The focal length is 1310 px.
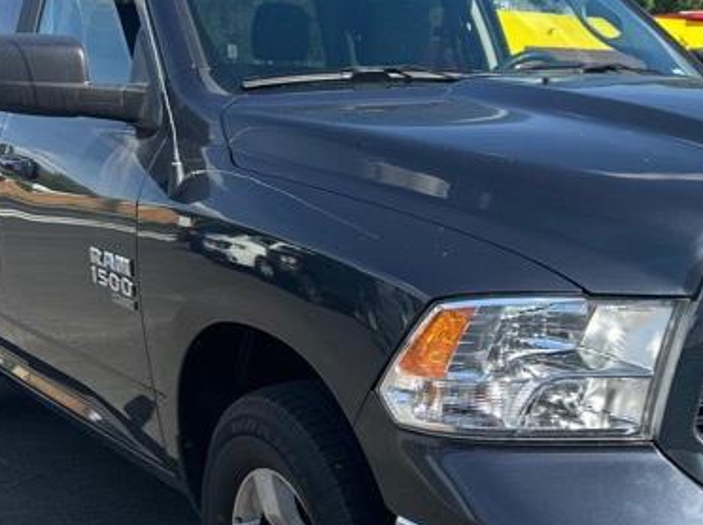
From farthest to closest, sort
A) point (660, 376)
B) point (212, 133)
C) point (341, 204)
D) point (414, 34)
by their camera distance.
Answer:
point (414, 34)
point (212, 133)
point (341, 204)
point (660, 376)

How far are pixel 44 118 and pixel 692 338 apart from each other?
2.33m

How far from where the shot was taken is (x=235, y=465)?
9.76 feet

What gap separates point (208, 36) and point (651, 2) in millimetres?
67224

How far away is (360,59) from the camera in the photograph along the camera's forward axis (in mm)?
3599

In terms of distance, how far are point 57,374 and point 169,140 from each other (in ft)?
3.92

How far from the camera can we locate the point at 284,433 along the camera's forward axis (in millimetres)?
2712

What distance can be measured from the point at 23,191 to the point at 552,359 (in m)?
2.33

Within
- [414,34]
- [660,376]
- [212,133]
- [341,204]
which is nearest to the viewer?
[660,376]

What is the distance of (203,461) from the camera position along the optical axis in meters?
3.42

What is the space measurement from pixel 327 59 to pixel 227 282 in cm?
86

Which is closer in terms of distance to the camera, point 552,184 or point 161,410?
point 552,184

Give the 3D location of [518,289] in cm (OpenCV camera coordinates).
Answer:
(29, 5, 227)

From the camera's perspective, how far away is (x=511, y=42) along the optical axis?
12.7ft

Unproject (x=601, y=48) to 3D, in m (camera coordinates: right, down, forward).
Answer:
(0.76, -0.65, 4.01)

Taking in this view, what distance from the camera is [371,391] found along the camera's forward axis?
2.44 metres

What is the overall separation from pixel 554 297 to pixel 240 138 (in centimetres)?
109

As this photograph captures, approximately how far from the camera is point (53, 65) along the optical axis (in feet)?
11.1

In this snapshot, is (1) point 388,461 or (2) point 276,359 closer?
(1) point 388,461

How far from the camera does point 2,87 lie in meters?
3.46

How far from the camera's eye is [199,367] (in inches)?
129

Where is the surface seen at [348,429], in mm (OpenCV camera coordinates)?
(-6, 335, 2645)

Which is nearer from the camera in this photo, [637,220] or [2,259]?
[637,220]
